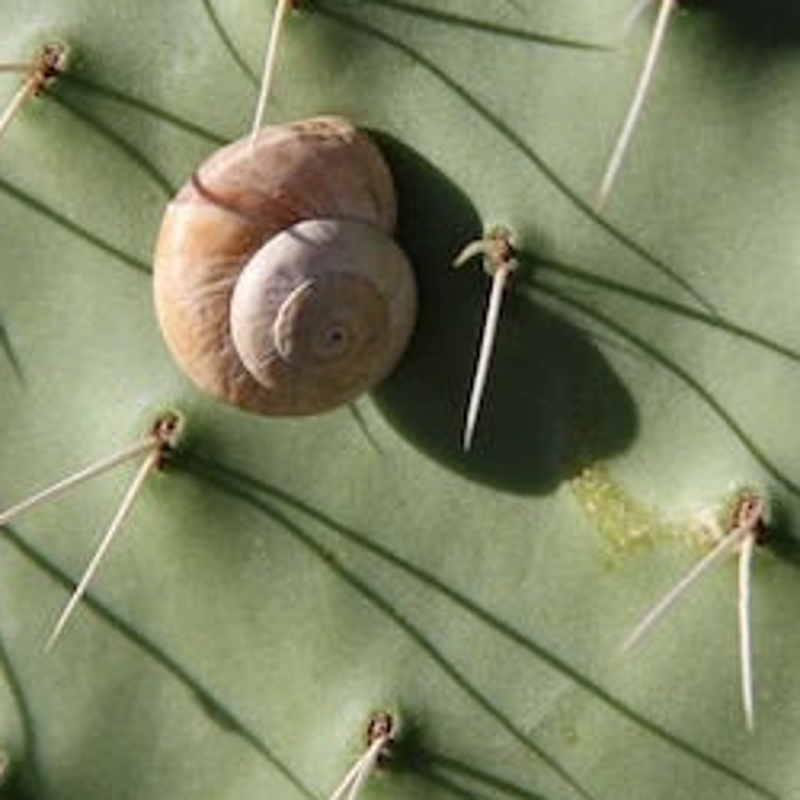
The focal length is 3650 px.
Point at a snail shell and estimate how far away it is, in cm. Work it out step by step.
Pixel: (286, 270)
Endpoints: (270, 414), (308, 120)
Size in pixels = sqrt((308 - 270)**2 + (414 - 120)**2) = 296 px
True size ~ 1.8 cm
Distance = focal length * true size / size in pixels = 3650 * 1.8 / 296 = 22.2 cm
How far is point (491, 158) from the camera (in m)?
0.225
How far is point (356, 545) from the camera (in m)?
0.229
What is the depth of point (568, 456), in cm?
22.5
